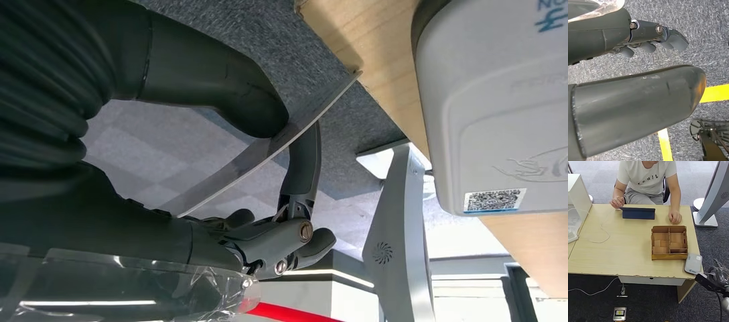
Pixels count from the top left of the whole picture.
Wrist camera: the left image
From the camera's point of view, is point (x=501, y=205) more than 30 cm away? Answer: Nope
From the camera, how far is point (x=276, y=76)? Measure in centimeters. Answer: 107.2
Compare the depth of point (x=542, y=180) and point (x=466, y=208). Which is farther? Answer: point (x=466, y=208)
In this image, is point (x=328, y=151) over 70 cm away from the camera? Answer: Yep
